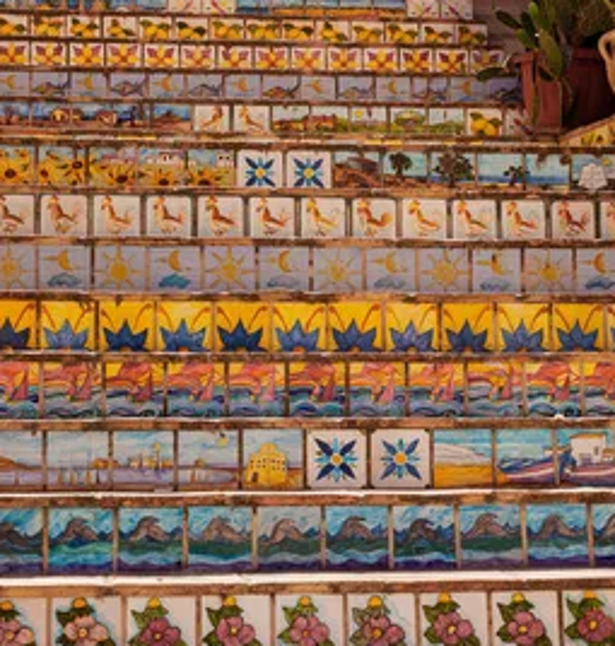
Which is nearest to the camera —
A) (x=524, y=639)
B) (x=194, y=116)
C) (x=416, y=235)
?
(x=524, y=639)

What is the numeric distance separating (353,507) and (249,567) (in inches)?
10.7

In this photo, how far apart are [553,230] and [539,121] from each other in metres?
1.55

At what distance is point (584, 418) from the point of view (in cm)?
397

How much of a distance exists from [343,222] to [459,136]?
59.5 inches

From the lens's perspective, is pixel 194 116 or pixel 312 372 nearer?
pixel 312 372

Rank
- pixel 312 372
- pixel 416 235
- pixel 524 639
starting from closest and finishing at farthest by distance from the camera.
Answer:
pixel 524 639 < pixel 312 372 < pixel 416 235

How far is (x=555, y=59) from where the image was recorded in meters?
6.10

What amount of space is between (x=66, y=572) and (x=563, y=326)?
1622 millimetres

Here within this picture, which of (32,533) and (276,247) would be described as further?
(276,247)

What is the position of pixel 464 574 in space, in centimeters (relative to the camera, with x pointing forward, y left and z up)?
(354, -35, -56)

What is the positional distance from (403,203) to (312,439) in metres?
1.22

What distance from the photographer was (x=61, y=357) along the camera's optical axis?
157 inches

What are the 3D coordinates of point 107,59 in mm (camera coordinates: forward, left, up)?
(6774, 852, 1123)

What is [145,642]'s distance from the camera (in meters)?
3.30

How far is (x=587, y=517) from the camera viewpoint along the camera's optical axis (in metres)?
3.71

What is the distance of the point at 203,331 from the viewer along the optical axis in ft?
13.9

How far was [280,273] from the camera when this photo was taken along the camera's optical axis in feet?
15.1

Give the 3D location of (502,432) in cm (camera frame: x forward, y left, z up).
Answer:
(388, -48, -27)

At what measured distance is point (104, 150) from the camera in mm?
5278

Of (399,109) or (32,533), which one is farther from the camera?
(399,109)

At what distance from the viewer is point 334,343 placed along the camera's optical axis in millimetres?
4296

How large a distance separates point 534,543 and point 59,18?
424cm
